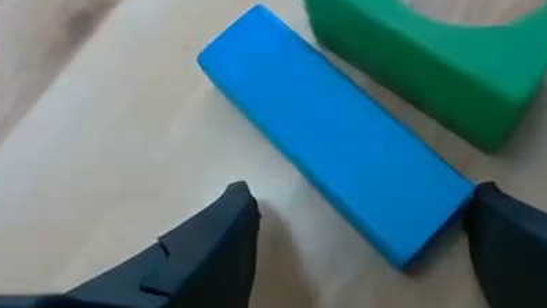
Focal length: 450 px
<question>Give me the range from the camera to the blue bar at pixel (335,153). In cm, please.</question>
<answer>9.8 cm</answer>
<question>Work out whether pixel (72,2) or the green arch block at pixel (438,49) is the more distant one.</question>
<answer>pixel (72,2)</answer>
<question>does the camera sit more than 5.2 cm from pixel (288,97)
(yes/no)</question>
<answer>yes</answer>
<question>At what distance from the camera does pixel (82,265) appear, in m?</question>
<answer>0.122 m</answer>
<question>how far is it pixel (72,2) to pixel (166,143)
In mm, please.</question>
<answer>65 mm</answer>
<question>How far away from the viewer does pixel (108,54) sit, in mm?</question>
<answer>141 mm</answer>
